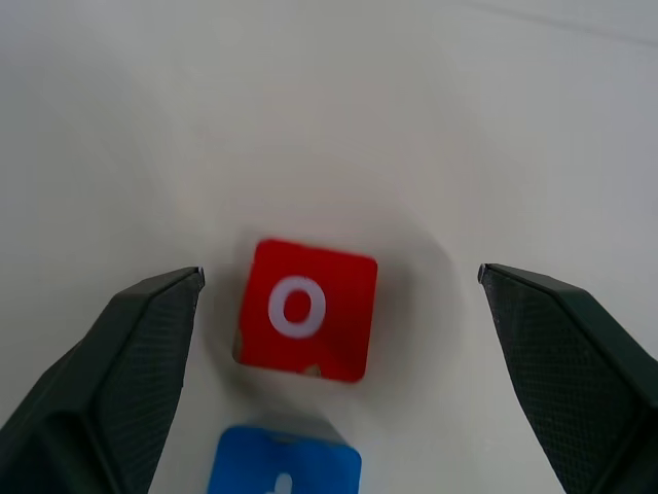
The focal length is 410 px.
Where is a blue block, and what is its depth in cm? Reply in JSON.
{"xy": [285, 464], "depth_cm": 9.1}
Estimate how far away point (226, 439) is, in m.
0.09
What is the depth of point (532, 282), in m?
0.08
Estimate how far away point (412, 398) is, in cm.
10.3
